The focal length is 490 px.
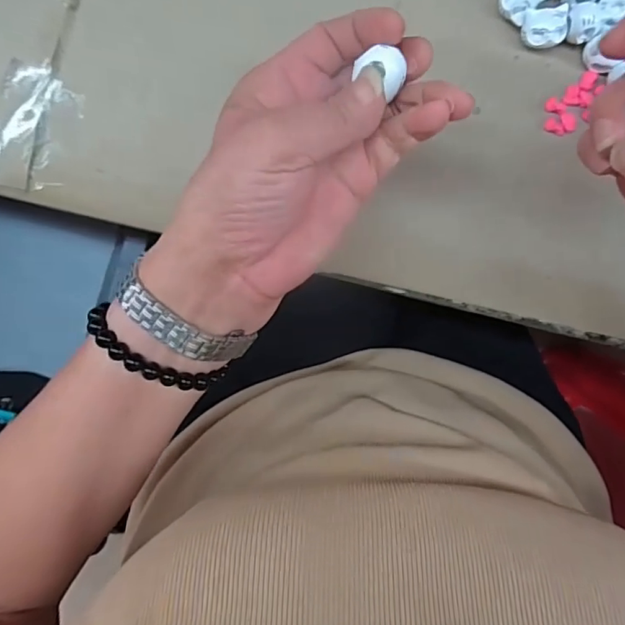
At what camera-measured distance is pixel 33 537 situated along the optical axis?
257mm

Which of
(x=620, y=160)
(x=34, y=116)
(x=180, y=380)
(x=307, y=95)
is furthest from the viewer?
(x=34, y=116)

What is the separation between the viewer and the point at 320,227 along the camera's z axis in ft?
0.72

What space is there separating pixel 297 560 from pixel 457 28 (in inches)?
11.60

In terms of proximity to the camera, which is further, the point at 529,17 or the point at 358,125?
the point at 529,17

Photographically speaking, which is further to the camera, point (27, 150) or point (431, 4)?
point (27, 150)

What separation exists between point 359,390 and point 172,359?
0.467ft

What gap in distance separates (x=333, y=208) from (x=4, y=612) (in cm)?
24.1

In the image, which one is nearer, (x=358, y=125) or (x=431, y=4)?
(x=358, y=125)

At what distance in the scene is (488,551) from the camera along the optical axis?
0.708ft

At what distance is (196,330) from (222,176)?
0.07m

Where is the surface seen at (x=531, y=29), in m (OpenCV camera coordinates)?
(0.128, -0.166, 0.260)

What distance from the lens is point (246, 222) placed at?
19.4cm

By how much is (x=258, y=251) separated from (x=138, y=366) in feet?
0.24

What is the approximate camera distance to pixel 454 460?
264 mm

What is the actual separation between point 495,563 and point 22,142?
1.131ft

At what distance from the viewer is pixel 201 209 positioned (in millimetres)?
195

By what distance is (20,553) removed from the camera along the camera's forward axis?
0.26m

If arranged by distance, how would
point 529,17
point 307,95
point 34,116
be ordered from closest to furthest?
point 307,95 < point 529,17 < point 34,116

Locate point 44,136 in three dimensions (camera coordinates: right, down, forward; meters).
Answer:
(-0.164, -0.111, 0.315)

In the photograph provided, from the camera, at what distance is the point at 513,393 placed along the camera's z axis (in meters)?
0.36

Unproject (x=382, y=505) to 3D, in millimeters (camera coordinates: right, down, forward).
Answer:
(34, 89, 241)

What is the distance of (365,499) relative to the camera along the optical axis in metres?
0.24
